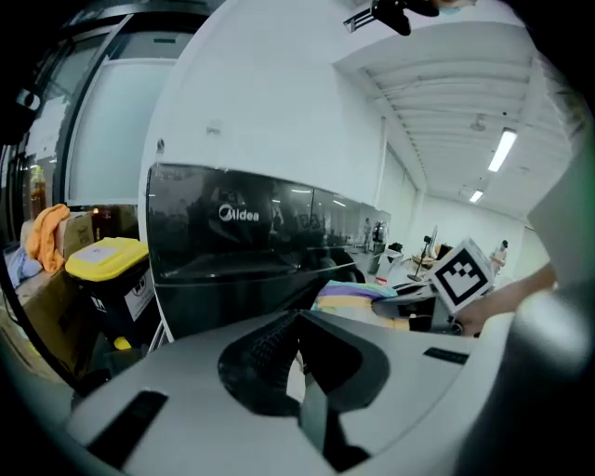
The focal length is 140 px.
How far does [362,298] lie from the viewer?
0.233m

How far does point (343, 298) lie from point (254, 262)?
0.562 ft

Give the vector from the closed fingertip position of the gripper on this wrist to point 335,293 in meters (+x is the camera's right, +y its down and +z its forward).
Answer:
(0.066, 0.043, 0.135)

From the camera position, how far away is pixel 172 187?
10.8 cm

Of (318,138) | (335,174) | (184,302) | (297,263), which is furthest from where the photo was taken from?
(335,174)

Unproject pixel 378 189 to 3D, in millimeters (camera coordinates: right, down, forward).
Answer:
(1157, -717, 1706)

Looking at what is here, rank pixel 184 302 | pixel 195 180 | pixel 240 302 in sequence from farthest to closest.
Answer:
pixel 240 302 → pixel 184 302 → pixel 195 180

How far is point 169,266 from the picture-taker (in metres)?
0.124

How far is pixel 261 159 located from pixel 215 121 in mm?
364

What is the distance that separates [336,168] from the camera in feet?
3.896

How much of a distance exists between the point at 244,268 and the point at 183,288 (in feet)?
0.261

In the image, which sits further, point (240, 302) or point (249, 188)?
point (240, 302)

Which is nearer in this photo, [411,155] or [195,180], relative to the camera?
[195,180]

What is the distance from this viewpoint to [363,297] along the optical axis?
233mm

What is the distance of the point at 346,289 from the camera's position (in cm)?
24.5

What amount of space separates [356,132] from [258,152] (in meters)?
1.151

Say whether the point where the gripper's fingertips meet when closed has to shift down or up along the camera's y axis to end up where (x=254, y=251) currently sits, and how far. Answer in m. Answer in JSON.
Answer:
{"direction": "up", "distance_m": 0.040}

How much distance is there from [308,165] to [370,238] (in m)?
0.909

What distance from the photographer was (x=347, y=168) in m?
1.275

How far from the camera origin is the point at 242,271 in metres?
0.169

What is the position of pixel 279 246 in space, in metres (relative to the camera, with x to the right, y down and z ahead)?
(-0.021, 0.008, 0.187)

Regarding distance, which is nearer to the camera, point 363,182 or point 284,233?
point 284,233

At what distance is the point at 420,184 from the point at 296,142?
16.210 feet

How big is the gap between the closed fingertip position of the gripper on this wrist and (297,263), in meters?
0.103

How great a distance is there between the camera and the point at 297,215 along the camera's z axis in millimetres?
188

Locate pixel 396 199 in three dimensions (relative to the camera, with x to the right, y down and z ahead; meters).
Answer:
(2.224, -0.915, 2.620)

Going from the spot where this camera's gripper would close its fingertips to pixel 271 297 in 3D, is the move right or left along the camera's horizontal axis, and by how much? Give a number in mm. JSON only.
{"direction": "left", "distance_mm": 44}
